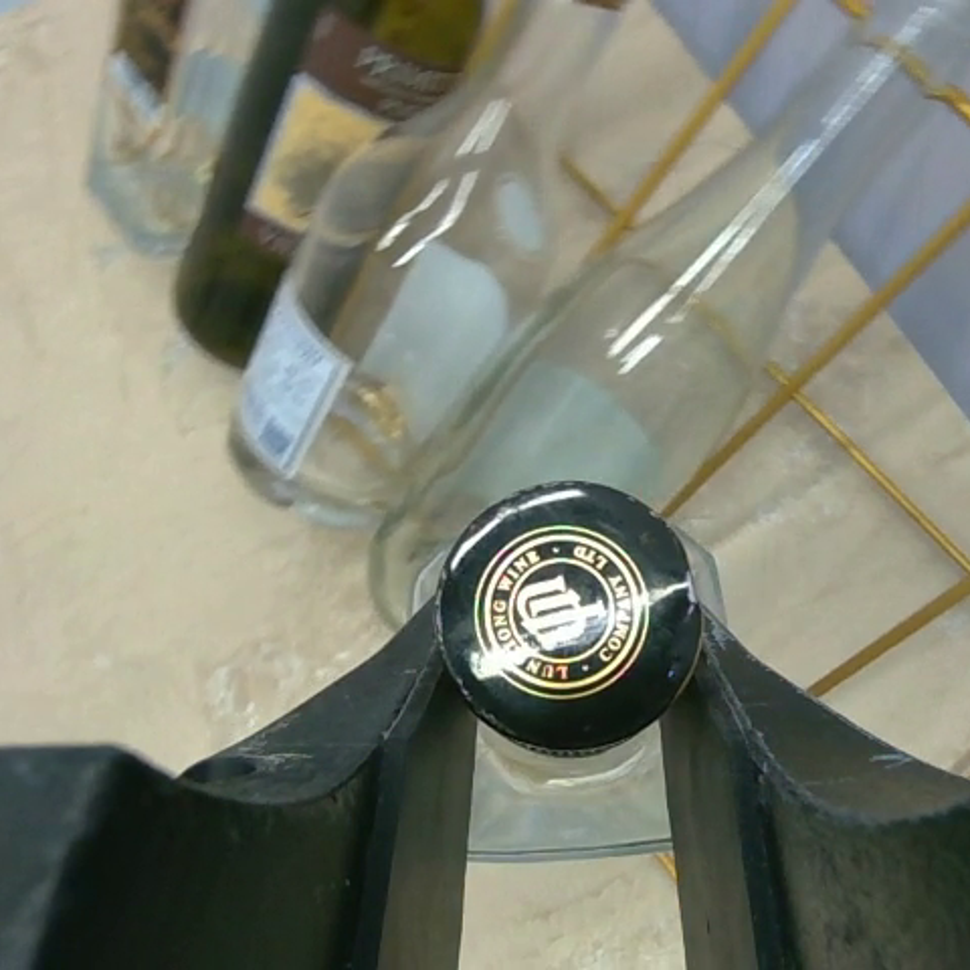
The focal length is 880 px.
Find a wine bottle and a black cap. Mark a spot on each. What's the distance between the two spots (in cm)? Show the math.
Wine bottle: at (607, 399), depth ≈ 30.0 cm
Black cap: at (570, 621), depth ≈ 10.6 cm
Gap in the image plane ≈ 5.0 cm
Depth gap = 30.0 - 10.6 = 19.4 cm
Distance = √(gap in the image plane² + depth gap²) = √(5.0² + 19.4²) = 20.0 cm
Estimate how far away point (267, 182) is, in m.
0.34
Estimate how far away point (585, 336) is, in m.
0.30
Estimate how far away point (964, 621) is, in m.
0.41
